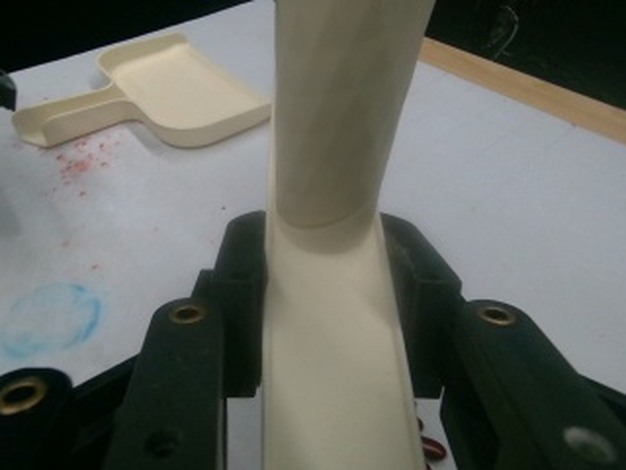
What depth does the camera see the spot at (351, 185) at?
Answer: Maybe 9.2 centimetres.
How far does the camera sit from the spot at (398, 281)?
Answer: The depth is 9.3 centimetres.
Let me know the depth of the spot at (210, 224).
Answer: Roughly 25.9 centimetres.
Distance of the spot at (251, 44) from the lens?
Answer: It's 44.2 centimetres away.
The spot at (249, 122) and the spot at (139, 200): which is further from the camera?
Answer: That would be the spot at (249, 122).
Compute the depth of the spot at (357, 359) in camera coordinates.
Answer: Its depth is about 8.0 centimetres.
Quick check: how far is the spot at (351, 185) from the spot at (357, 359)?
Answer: 3.6 centimetres
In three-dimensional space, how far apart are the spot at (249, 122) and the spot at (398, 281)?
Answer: 25.9 centimetres or so.
